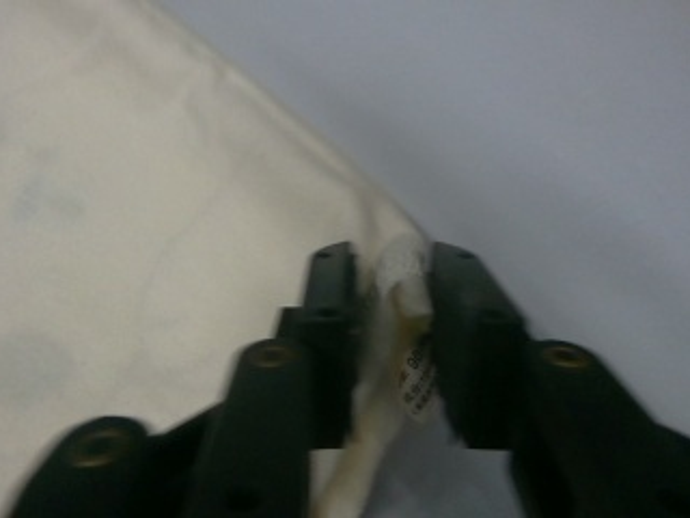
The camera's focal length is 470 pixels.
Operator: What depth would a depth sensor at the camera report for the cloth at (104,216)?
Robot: 14.4cm.
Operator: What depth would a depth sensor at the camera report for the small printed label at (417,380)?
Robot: 9.0cm.
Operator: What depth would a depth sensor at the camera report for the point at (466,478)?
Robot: 11.6cm.
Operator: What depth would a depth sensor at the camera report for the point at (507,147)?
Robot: 15.1cm.
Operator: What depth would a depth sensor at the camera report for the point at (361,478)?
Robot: 9.3cm.
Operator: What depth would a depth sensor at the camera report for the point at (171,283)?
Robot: 13.5cm.
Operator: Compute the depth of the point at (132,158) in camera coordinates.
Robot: 15.1cm.
